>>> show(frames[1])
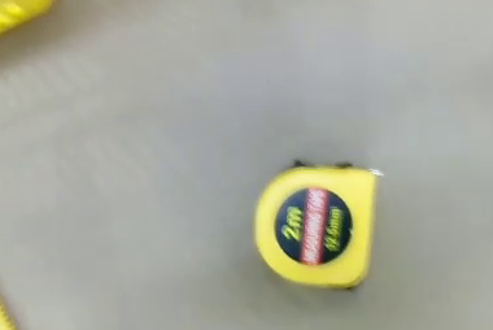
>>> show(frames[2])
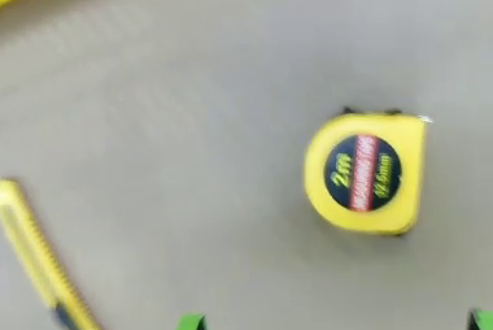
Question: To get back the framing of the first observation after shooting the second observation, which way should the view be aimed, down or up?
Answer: Up.

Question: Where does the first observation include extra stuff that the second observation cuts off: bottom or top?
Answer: Top.

